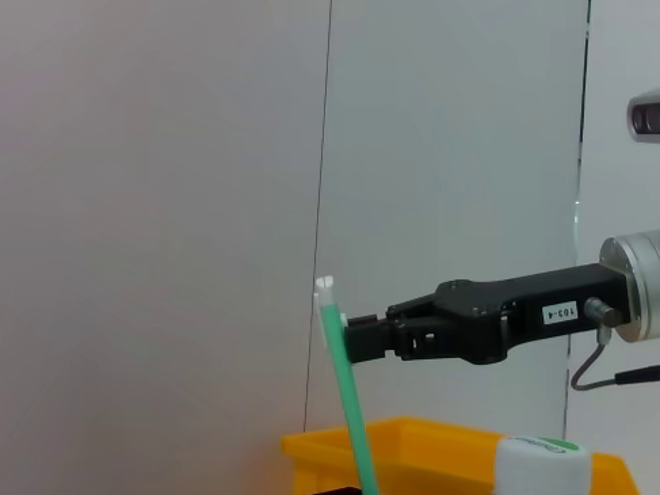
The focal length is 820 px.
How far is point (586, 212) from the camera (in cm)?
93.4
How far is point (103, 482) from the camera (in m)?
0.476
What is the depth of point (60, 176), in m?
0.447
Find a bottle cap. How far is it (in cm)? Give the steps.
Position in the image: (542, 473)
Opposite edges: (496, 468), (589, 477)
Span in pixels = sqrt((589 - 496)^2 + (477 - 468)^2) = 93 px
Actual span: about 3.0 cm
Distance = focal length * actual span / span in pixels = 820 * 3.0 / 93 = 26.5 cm
